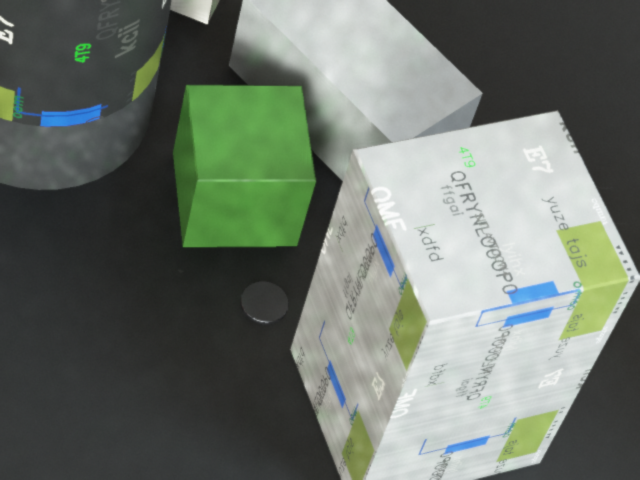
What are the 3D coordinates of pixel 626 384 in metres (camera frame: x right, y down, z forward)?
(0.115, 0.054, 0.798)

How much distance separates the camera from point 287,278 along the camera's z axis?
798 mm

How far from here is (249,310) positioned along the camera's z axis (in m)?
0.785

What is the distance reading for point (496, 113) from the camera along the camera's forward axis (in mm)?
860

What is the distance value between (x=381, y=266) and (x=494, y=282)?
0.127 ft

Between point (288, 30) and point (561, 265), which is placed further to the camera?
point (288, 30)

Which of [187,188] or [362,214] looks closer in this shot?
[362,214]

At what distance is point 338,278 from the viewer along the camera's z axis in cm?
71.5

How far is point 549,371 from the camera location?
2.315 ft

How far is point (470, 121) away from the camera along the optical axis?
821 millimetres

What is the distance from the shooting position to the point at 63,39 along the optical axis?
0.728 metres

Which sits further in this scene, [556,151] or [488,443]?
[488,443]

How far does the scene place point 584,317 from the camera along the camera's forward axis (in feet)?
2.229

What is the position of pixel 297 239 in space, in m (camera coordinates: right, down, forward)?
(-0.009, 0.000, 0.802)

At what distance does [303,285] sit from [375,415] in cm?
10.3

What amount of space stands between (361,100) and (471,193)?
0.130m

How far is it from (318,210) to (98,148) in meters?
0.089
